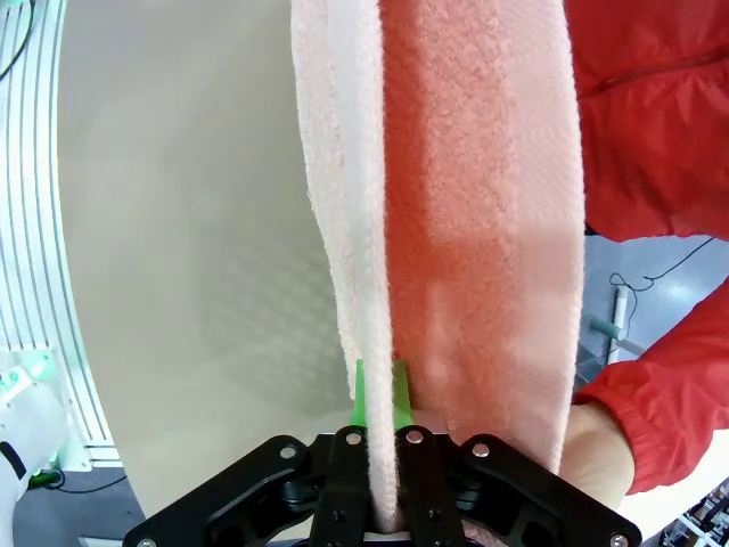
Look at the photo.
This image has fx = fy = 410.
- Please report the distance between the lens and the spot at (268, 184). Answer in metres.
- It's roughly 0.433 metres from the lens.
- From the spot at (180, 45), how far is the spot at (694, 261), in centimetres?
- Somewhere around 262.5 centimetres.
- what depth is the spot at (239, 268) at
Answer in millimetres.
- 445 millimetres or so.
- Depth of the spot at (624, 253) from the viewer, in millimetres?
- Somewhere near 1722 millimetres.
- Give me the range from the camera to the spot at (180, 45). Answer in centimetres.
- Estimated at 37.5 centimetres.
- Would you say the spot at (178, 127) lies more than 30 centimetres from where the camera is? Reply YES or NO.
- YES
